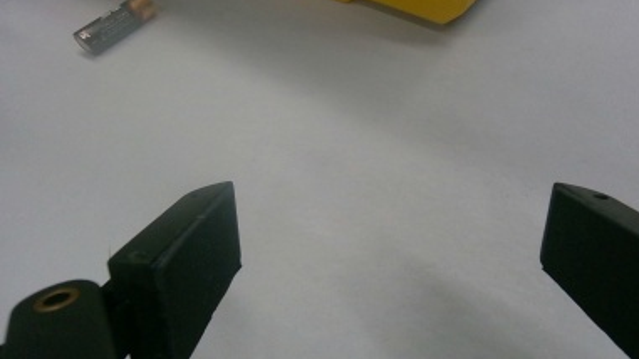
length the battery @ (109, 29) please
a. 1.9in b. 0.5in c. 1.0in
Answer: a
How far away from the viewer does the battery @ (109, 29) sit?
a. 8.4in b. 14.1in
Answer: a
